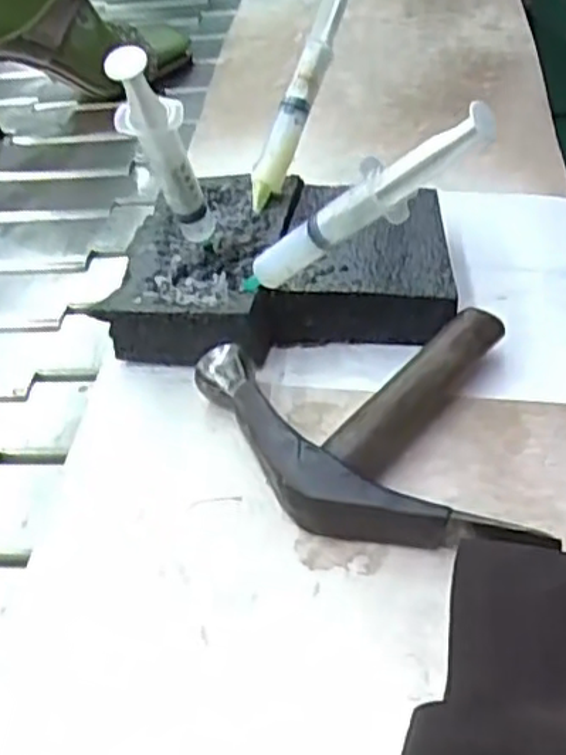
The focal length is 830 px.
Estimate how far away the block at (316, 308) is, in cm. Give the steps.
Opposite edges: (90, 306), (458, 306)
Actual size ≈ 19.1 cm
Size in the image = 458 - 90 = 368 px
Depth = focal length · actual size / size in the image = 830 · 19.1 / 368 = 43.1 cm
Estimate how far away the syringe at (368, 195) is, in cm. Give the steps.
Opposite edges: (269, 289), (484, 103)
Actual size ≈ 11.6 cm
Size in the image = √((484 - 269)² + (289 - 103)²) = 284 px
Depth = focal length · actual size / size in the image = 830 · 11.6 / 284 = 33.9 cm
